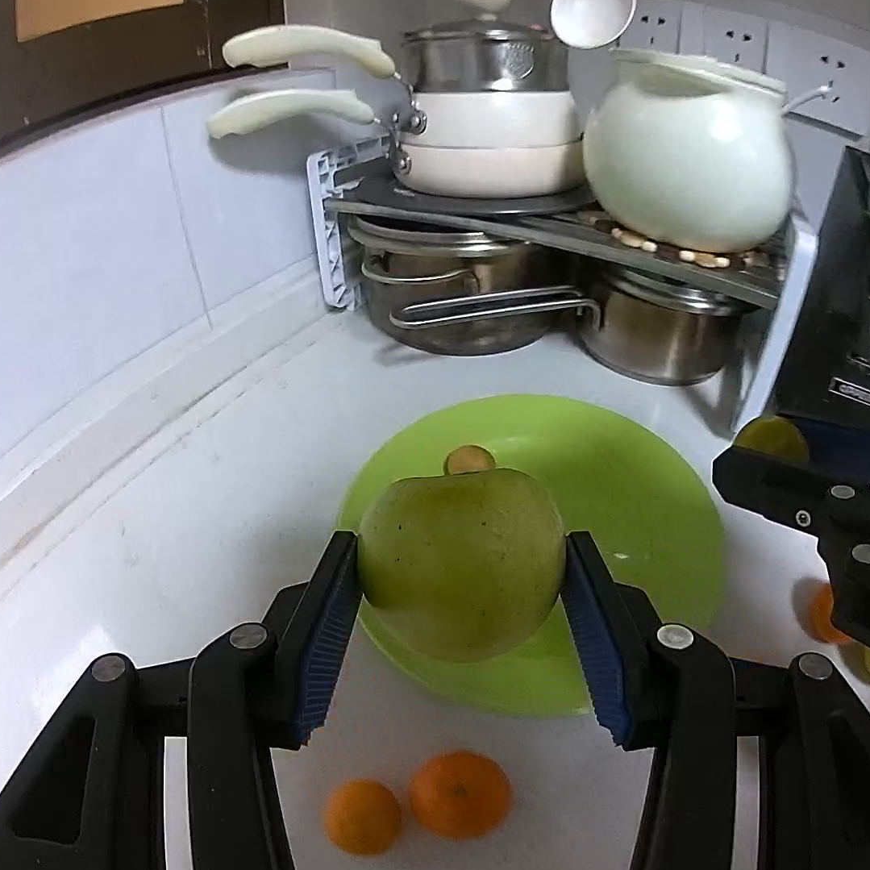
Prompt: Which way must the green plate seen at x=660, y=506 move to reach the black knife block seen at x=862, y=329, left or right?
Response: Right

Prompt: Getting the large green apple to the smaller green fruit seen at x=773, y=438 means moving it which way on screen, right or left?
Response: Right

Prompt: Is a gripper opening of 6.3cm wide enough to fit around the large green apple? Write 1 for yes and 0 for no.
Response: 1

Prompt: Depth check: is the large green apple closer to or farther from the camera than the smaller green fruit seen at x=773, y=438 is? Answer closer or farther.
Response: Closer

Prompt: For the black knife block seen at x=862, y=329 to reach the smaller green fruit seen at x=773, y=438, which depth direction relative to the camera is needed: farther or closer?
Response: Closer

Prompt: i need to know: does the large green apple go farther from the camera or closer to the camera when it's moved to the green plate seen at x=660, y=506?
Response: Farther

